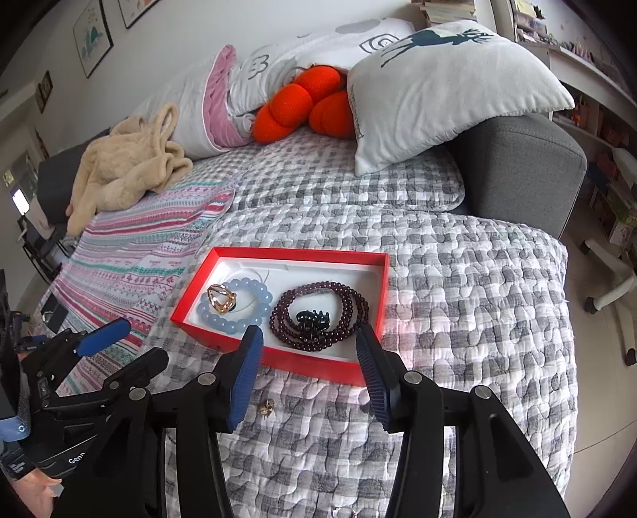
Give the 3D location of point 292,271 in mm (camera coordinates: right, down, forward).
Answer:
(-18, 2, 227)

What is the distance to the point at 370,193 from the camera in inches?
14.76

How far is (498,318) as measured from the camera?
178mm

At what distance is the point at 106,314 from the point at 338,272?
1.713 ft

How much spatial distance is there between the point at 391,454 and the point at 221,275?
0.756 feet

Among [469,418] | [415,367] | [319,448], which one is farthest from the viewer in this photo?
[415,367]

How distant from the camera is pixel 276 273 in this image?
231 millimetres

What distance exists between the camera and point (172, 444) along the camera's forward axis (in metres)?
0.161

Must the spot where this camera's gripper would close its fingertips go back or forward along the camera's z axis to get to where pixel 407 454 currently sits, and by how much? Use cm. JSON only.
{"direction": "back", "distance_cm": 8.5}

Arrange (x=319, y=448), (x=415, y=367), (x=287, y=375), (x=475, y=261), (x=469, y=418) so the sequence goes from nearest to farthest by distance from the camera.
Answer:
(x=469, y=418), (x=319, y=448), (x=415, y=367), (x=287, y=375), (x=475, y=261)

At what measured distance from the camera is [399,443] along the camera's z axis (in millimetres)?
139

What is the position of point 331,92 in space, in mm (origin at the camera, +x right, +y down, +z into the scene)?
(56, -501, 560)

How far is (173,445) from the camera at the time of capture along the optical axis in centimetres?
16.1

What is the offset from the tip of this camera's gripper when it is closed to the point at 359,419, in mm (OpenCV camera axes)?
(36, 79, 31)

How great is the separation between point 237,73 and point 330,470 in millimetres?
1090

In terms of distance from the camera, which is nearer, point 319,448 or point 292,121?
point 319,448

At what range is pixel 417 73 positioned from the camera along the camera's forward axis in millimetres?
254

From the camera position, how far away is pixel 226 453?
157 millimetres

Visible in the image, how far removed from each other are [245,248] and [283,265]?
0.146 feet

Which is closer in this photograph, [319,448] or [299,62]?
[319,448]

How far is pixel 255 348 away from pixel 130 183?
2.898ft

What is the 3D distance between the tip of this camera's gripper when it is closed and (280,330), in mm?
62

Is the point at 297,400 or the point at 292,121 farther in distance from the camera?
the point at 292,121

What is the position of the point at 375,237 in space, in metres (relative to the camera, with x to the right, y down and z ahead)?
(0.077, -0.038, 0.284)

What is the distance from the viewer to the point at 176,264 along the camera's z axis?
425 mm

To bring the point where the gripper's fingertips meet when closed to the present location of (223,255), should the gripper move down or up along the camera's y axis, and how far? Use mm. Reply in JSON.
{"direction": "up", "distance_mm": 51}

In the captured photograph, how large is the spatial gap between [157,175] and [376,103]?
0.649 metres
